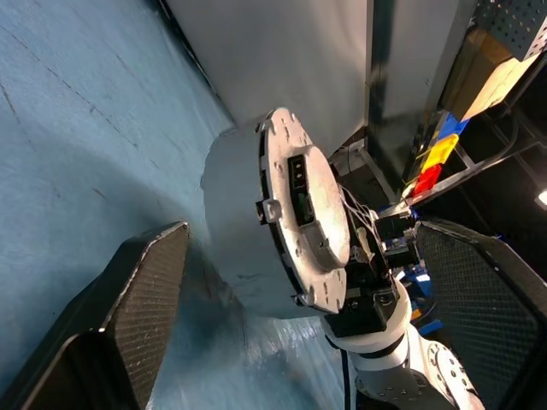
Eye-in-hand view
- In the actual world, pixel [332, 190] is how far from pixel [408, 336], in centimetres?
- 16.4 centimetres.
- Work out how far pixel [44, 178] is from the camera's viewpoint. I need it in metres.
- 0.108 metres.
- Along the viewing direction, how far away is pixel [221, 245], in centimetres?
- 11.7 centimetres.
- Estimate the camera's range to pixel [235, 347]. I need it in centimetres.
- 18.3 centimetres.
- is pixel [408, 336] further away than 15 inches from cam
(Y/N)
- N.
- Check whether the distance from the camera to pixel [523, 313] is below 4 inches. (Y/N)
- Y.
